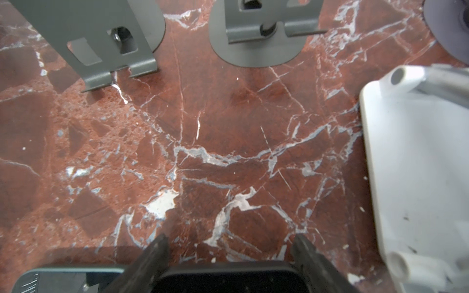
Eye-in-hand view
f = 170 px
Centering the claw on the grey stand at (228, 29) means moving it 0.2cm right and 10.2cm up.
